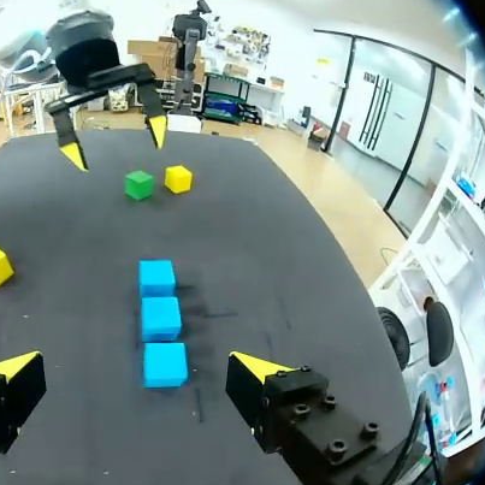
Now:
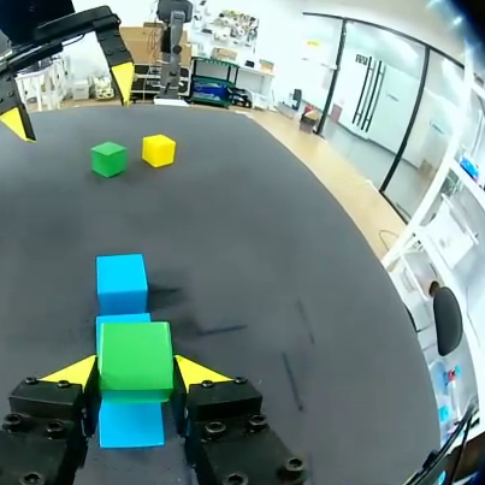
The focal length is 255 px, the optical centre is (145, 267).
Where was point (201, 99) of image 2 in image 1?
[213, 115]
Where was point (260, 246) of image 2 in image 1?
[255, 258]
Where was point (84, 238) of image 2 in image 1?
[124, 248]
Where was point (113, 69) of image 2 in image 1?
[150, 120]
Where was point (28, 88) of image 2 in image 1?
[45, 97]
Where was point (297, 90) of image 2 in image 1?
[307, 108]
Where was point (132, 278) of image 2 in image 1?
[165, 277]
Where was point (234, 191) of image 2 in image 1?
[237, 215]
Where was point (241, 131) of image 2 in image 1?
[249, 163]
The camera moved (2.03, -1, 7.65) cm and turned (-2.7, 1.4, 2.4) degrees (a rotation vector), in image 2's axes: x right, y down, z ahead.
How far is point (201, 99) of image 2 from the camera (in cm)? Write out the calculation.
Match in image 1: (213, 115)
Lens distortion: too large to triangulate
Depth by eye ≈ 300.9 cm
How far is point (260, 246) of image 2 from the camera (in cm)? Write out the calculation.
Match in image 1: (255, 258)
Lens distortion: too large to triangulate
Depth by eye ≈ 21.9 cm
